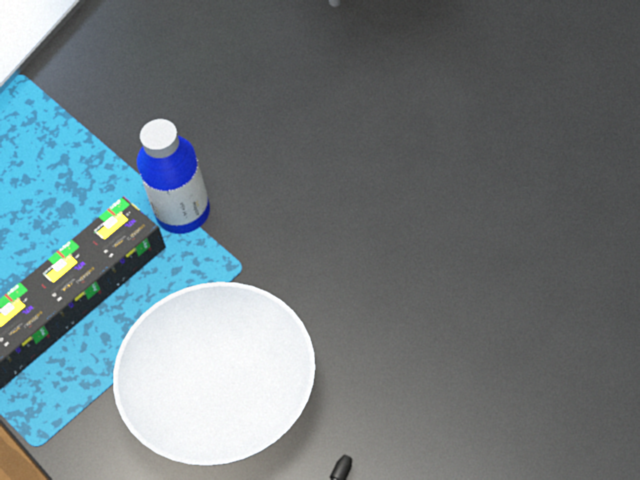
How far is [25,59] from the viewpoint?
1.433m

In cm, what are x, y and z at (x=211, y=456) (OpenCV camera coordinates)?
(-8.6, 17.2, 119.0)

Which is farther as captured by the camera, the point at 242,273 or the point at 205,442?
the point at 242,273

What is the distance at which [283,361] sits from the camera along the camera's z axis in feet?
4.045

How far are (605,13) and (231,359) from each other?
490 mm

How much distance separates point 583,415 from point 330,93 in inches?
15.43

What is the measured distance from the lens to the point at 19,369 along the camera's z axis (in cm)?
126.1

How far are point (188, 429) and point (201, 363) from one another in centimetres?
6.0

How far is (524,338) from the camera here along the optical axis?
1241 millimetres

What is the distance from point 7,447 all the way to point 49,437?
109.4 cm

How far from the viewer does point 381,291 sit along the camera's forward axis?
1.277 meters

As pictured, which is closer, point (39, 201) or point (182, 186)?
point (182, 186)

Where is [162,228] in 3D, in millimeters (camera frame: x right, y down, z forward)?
(-139, -10, 1329)

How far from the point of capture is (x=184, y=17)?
1.457 meters

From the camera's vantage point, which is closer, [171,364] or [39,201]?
[171,364]

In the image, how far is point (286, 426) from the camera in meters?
1.164

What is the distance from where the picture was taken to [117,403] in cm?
118.8

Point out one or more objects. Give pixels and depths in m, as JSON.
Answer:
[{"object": "bowl", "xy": [214, 373], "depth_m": 1.246}]
